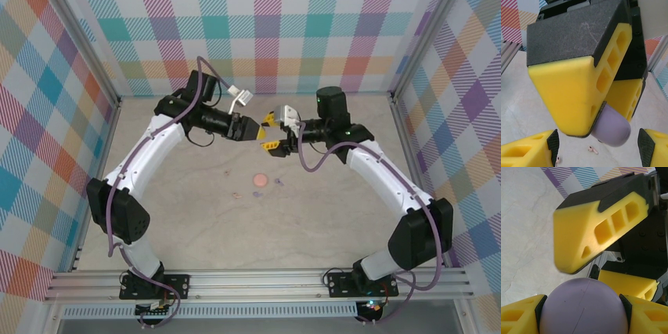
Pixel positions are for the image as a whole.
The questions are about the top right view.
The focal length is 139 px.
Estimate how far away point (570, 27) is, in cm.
6.2
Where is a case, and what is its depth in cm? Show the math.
Location: (613, 126)
Edges: (604, 143), (620, 114)
Span in the image = √((620 - 604)² + (143 - 114)²) = 33 px
Physical span ≈ 1.9 cm
Distance = focal length · physical span / span in the image = 139 · 1.9 / 33 = 8.0 cm
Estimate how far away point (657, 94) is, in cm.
66.0
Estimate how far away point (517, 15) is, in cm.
60.2
